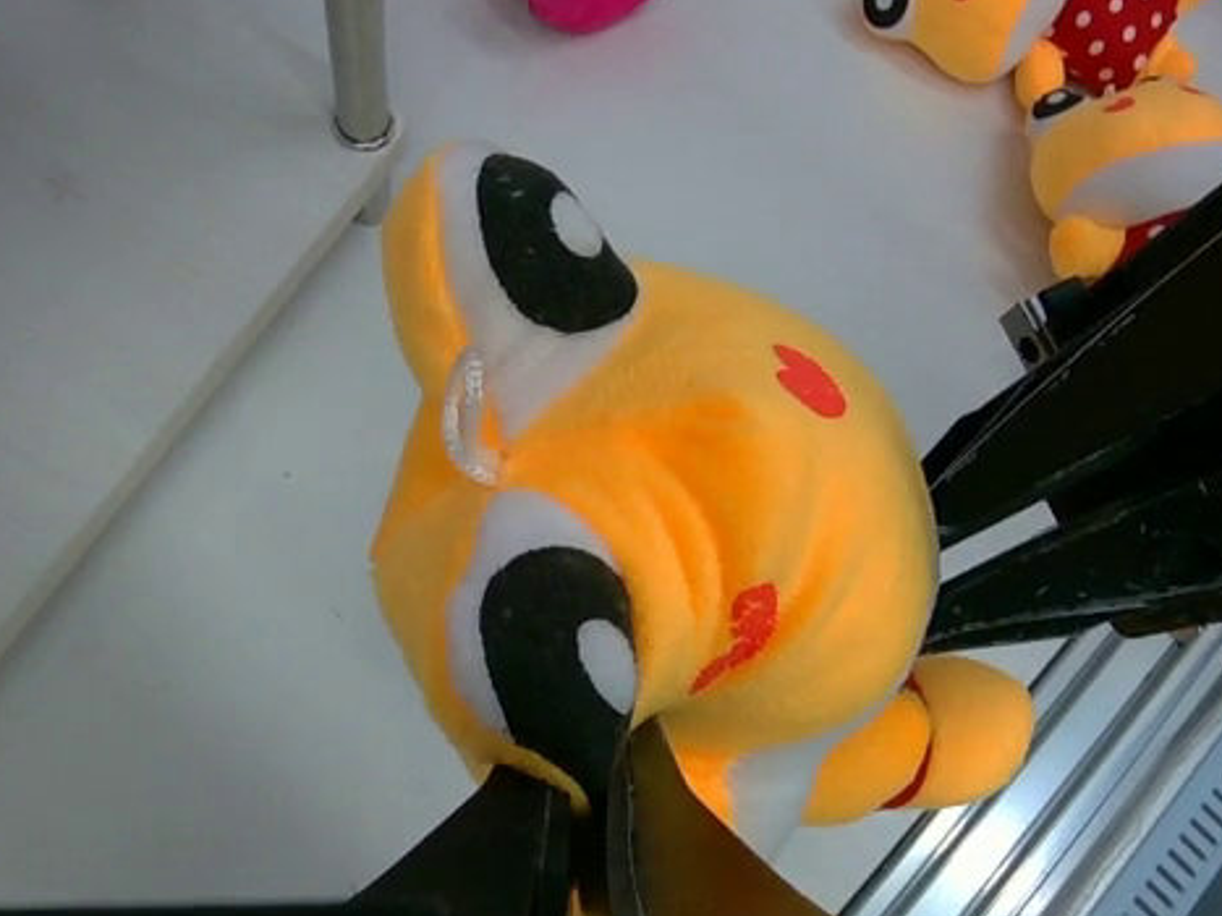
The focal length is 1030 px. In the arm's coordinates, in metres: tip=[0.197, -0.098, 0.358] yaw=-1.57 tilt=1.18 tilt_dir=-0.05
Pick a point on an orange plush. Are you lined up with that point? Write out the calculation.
Orange plush: pixel (660, 506)
Spot straight below the gripper: (590, 729)
Gap right in the picture ≈ 0.005 m
Gap up in the picture ≈ 0.022 m
Picture right, in the arm's axes = (cos(yaw), sin(yaw)) = (cos(-1.57), sin(-1.57)) = (0.001, -1.000)
Picture up, in the arm's axes = (-sin(yaw), cos(yaw)) = (1.000, 0.001)
Move = gap right × picture right + gap up × picture up = 0.005 × (0.001, -1.000) + 0.022 × (1.000, 0.001) = (0.022, -0.005) m
Goal = tip + move = (0.197, -0.098) + (0.022, -0.005) = (0.219, -0.103) m
Distance to move = √(0.022² + (-0.005)²) = 0.023 m
Lined up (within 0.02 m)? 0.023 ≥ 0.02, so no
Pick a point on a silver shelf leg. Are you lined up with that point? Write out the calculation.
Silver shelf leg: pixel (365, 124)
Spot straight below the gripper: (590, 729)
Gap right in the picture ≈ -0.081 m
Gap up in the picture ≈ 0.333 m
Picture right, in the arm's axes = (cos(yaw), sin(yaw)) = (cos(-1.57), sin(-1.57)) = (0.001, -1.000)
Picture up, in the arm's axes = (-sin(yaw), cos(yaw)) = (1.000, 0.001)
Move = gap right × picture right + gap up × picture up = -0.081 × (0.001, -1.000) + 0.333 × (1.000, 0.001) = (0.333, 0.081) m
Goal = tip + move = (0.197, -0.098) + (0.333, 0.081) = (0.530, -0.017) m
Distance to move = √(0.333² + 0.081²) = 0.343 m
Lined up (within 0.02 m)? 0.343 ≥ 0.02, so no
